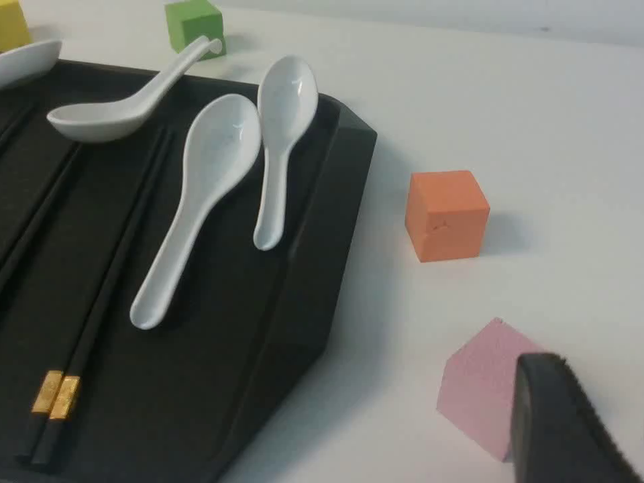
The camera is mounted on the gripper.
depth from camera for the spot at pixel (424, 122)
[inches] 17.9
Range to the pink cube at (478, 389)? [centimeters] 23.4
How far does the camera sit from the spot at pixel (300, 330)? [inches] 10.7
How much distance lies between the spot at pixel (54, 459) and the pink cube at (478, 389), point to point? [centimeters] 17.1
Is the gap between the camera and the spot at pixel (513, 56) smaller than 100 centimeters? Yes.
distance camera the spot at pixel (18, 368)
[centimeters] 28.6
